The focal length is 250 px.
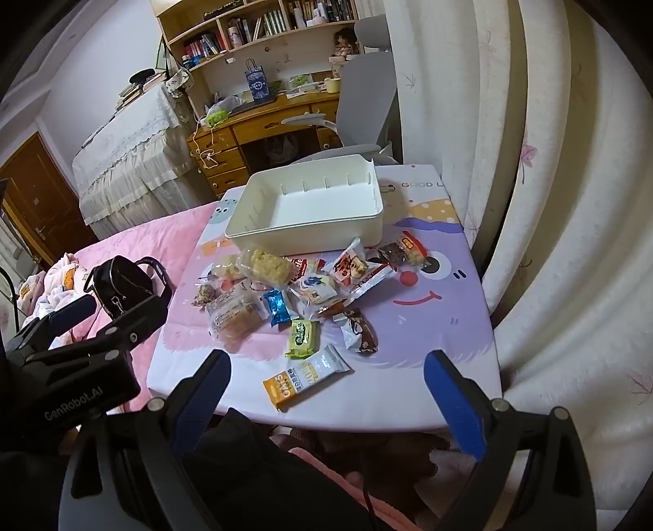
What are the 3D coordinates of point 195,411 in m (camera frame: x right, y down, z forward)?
(-0.052, 0.052, 0.079)

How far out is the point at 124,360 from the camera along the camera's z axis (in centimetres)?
8.0

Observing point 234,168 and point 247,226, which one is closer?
point 247,226

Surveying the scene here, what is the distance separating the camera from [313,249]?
488 mm

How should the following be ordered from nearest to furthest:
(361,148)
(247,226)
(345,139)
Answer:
(247,226) → (361,148) → (345,139)

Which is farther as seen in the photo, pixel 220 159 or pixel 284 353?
pixel 220 159

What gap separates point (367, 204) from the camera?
556 mm

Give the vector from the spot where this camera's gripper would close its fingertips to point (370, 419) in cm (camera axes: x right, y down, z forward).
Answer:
(5.8, 15.5, 17.8)

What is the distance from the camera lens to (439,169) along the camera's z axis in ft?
1.928

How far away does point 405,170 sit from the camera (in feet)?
2.033

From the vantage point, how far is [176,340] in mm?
446

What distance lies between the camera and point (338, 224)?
426mm

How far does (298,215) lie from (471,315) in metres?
0.431

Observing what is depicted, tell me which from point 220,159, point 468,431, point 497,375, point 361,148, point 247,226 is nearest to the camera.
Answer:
point 468,431

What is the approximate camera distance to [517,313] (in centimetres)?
25.7

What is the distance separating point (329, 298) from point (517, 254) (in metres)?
0.280

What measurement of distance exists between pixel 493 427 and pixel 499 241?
32.7 cm

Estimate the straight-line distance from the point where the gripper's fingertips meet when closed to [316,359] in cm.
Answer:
24.1

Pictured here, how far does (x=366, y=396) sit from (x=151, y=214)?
6.448 ft

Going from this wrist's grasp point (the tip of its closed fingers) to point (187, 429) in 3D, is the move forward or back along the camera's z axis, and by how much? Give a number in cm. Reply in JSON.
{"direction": "back", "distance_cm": 5.8}

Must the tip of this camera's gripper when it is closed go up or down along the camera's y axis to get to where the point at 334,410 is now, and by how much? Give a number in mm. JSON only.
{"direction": "down", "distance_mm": 148}

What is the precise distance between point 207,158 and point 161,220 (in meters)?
0.588

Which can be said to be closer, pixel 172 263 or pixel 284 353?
pixel 284 353

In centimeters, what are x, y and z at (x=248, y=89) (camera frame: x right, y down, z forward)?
(-58.7, -140.8, 137.6)

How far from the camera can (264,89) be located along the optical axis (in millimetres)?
1269

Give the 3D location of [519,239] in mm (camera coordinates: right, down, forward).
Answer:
(243, -52, 246)

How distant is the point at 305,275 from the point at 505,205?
38.8 cm
